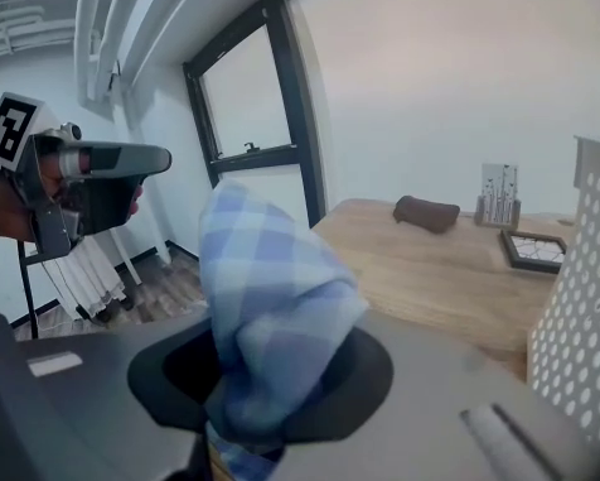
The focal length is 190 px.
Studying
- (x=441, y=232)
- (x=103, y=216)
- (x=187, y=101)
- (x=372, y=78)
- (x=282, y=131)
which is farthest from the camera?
(x=187, y=101)

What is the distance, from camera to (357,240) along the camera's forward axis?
0.406 metres

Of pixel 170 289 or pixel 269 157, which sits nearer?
pixel 269 157

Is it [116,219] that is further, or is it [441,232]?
[441,232]

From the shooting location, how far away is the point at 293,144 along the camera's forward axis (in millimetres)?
903

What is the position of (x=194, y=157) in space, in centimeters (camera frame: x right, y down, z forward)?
(-81.6, -64.3, 124.4)

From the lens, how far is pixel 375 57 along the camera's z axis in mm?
556

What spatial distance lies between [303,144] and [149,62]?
1369mm

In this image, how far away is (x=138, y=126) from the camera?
1288 mm

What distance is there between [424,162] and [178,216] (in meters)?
1.896

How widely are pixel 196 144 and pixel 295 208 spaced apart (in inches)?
37.73

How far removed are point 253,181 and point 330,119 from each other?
664 mm

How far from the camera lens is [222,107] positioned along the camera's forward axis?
1055 millimetres

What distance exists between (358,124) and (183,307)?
155.6 centimetres

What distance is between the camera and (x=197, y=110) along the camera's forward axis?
110.2 cm

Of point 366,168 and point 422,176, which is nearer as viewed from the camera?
point 422,176

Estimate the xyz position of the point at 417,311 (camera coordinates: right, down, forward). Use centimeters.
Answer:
(15.4, 9.4, 23.3)

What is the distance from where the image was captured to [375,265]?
32.8cm

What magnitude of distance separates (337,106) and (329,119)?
0.070 m

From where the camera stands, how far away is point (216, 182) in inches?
56.08

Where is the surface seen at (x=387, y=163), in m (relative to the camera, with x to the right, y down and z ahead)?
(0.397, -0.326, 0.780)

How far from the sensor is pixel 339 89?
2.297 ft

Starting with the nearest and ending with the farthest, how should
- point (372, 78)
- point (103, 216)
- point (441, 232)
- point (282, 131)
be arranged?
point (103, 216) < point (441, 232) < point (372, 78) < point (282, 131)
